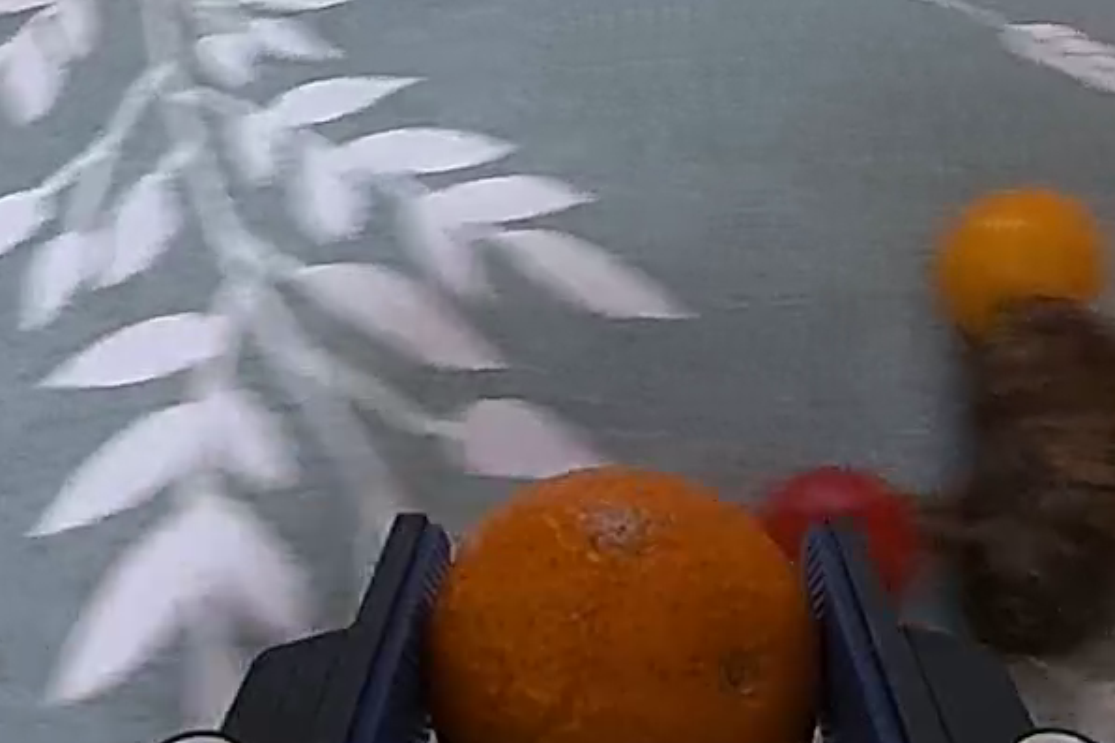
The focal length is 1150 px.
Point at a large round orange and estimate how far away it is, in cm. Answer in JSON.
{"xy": [623, 642], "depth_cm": 9.4}
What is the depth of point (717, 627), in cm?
9.6
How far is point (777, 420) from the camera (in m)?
0.227
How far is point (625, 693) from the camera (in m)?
0.093
